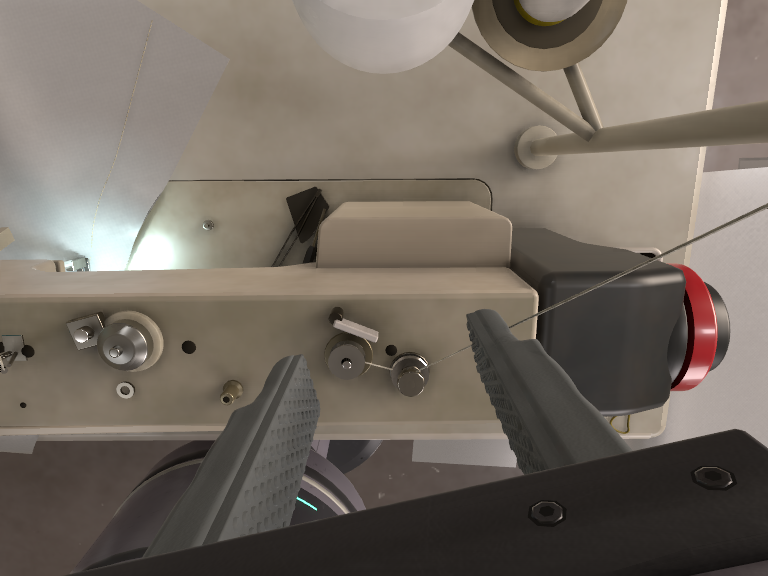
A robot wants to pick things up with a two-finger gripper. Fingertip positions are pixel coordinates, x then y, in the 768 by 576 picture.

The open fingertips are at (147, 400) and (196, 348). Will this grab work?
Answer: No

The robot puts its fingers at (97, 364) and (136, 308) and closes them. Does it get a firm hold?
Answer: Yes

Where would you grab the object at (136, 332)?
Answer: [[101, 389], [136, 285]]

